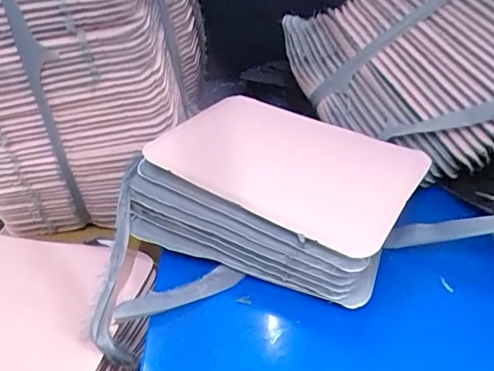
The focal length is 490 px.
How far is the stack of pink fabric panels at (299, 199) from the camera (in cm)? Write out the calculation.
Opposite edges: (143, 152), (390, 231)
True size: about 34.2 cm
Size in the image = sqrt((390 - 143)^2 + (231 - 152)^2) = 259 px
Distance from the camera = focal length * true size / size in the image = 490 * 34.2 / 259 = 64.7 cm
